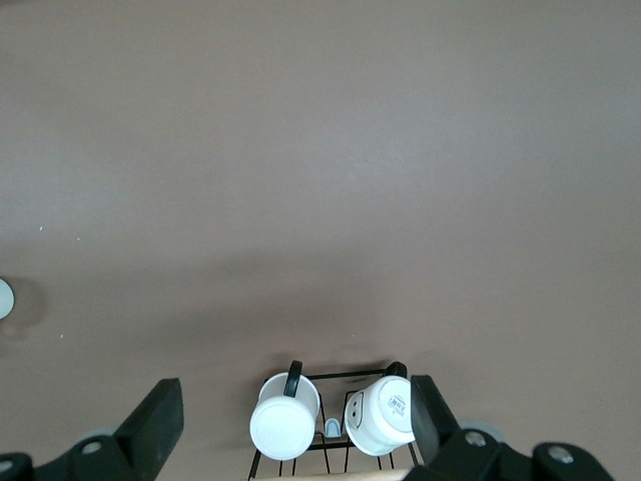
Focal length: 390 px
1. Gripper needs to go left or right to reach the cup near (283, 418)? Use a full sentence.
To grasp the cup near (283, 418), the jaws have to slide left.
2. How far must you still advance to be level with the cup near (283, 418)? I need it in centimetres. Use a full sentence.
Counting only the direction the gripper points, the cup near (283, 418) is ahead of the jaw tips by 32.6 centimetres.
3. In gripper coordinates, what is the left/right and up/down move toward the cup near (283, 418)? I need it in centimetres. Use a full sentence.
The in-plane displacement from the gripper axis to the cup near (283, 418) amounts to 3.8 centimetres to the left and 21.3 centimetres down.
